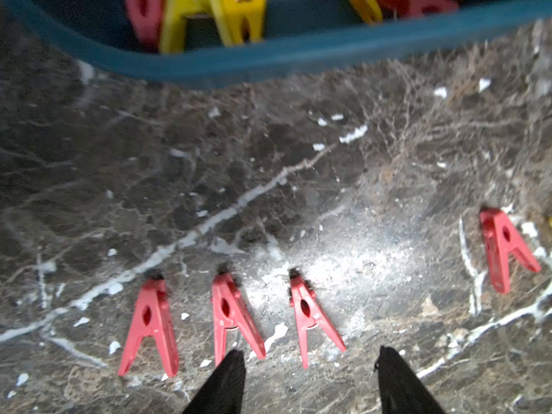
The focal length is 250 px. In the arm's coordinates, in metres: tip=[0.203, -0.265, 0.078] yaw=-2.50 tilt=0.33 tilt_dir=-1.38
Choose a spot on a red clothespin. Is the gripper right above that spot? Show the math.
Red clothespin: at (151, 323)
Spot straight below the gripper: (294, 291)
Error right in the image ≈ -0.080 m
Error up in the image ≈ -0.012 m
Image right, in the arm's axes = (cos(yaw), sin(yaw)) = (cos(-2.50), sin(-2.50)) = (-0.801, -0.598)
Image up, in the arm's axes = (-sin(yaw), cos(yaw)) = (0.598, -0.801)
Move = error right × image right + error up × image up = -0.080 × (-0.801, -0.598) + (-0.012) × (0.598, -0.801) = (0.057, 0.057) m
Target = tip + move = (0.203, -0.265) + (0.057, 0.057) = (0.260, -0.208) m
Length of the move = √(0.057² + 0.057²) = 0.081 m
Lined up (within 0.02 m)? 0.081 ≥ 0.02, so no
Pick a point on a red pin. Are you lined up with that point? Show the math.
Red pin: at (310, 315)
Spot straight below the gripper: (294, 291)
Error right in the image ≈ 0.009 m
Error up in the image ≈ -0.016 m
Image right, in the arm's axes = (cos(yaw), sin(yaw)) = (cos(-2.50), sin(-2.50)) = (-0.801, -0.598)
Image up, in the arm's axes = (-sin(yaw), cos(yaw)) = (0.598, -0.801)
Move = error right × image right + error up × image up = 0.009 × (-0.801, -0.598) + (-0.016) × (0.598, -0.801) = (-0.017, 0.007) m
Target = tip + move = (0.203, -0.265) + (-0.017, 0.007) = (0.186, -0.258) m
Length of the move = √((-0.017)² + 0.007²) = 0.018 m
Lined up (within 0.02 m)? 0.018 < 0.02, so yes
